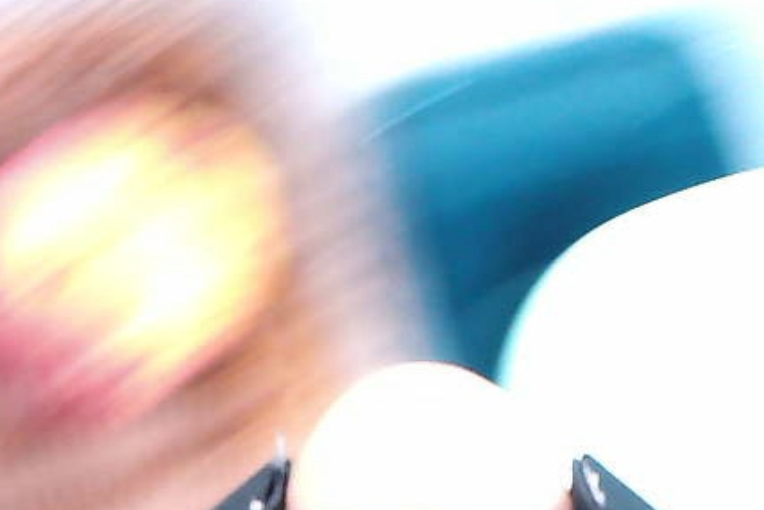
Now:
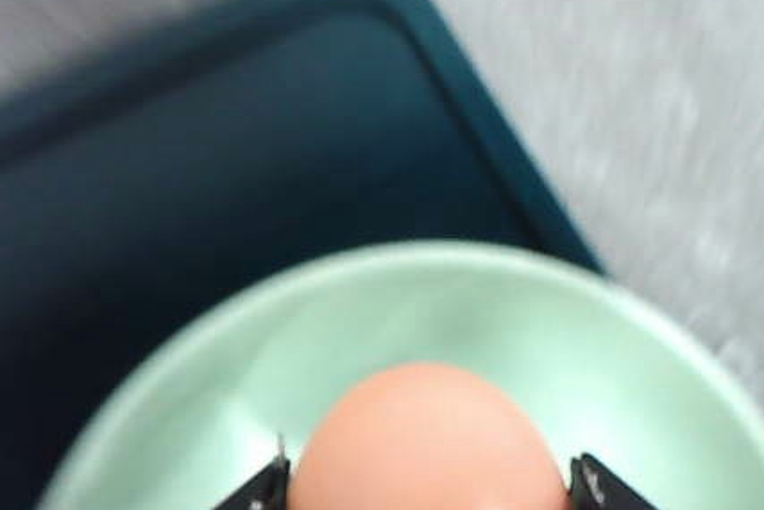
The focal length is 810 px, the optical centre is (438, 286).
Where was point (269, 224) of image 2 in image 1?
[581, 199]
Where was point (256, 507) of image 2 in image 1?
on the gripper
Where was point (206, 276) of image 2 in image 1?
[543, 221]
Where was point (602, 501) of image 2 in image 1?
on the gripper
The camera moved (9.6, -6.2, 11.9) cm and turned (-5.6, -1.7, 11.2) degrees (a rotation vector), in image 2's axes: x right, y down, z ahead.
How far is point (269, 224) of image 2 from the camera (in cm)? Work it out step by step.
In image 1: (581, 199)
Lens distortion: small
Corrected for the turn = (581, 199) rotated by (5.6, 1.7, -11.2) degrees = (581, 88)
Shift in x = 581 - 269 = 312 px
Pixels from centre = 581 - 438 = 143 px
Depth = (focal length * move right - pixels from centre * move ahead) / shift = (810 * 9.6 - 143 * 11.9) / 312 = (7776 - 1701.7) / 312 = 6074.3 / 312 = 19.5 cm
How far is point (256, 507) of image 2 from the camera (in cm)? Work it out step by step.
In image 1: it moves with the camera, so can't triangulate
Estimated depth ~ 10.8 cm
